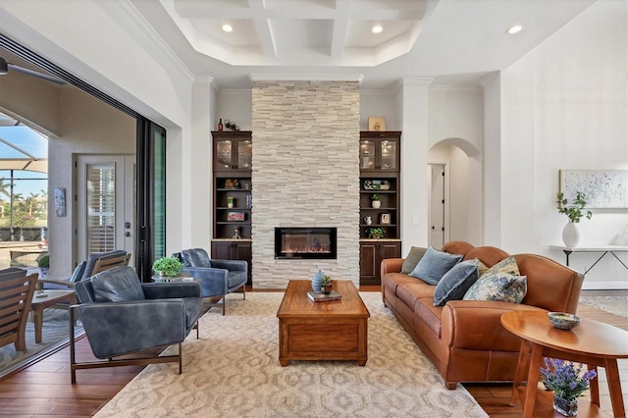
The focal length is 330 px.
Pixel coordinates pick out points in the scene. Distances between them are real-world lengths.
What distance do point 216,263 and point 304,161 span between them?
223 cm

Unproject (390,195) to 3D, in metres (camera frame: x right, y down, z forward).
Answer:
(1.42, -0.25, 6.11)

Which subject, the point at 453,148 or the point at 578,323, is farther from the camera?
the point at 453,148

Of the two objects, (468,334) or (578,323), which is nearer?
(578,323)

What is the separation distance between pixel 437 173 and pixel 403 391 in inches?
236

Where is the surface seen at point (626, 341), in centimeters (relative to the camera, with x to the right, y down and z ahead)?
(166, 71, 173)

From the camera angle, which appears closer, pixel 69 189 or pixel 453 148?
pixel 69 189

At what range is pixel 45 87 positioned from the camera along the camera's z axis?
17.7 feet

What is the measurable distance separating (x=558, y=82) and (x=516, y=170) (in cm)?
172

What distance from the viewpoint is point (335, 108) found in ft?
18.4

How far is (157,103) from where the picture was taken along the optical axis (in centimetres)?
425

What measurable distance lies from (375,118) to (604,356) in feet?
16.5

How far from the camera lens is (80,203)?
5.73 meters

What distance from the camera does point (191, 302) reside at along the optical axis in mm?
3014

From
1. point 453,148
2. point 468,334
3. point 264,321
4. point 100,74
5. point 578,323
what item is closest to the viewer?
point 578,323

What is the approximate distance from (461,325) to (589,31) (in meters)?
6.15

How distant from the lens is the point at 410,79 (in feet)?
18.3

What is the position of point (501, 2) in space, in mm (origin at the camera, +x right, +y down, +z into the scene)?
(1991, -2188, 3453)

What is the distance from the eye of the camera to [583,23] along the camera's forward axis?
5.47 m

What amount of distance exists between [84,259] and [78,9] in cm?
445

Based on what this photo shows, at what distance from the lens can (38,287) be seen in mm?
3773

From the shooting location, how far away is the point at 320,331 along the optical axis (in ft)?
8.99

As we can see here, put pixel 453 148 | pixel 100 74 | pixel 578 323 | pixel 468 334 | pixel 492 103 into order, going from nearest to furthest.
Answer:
pixel 578 323
pixel 468 334
pixel 100 74
pixel 492 103
pixel 453 148
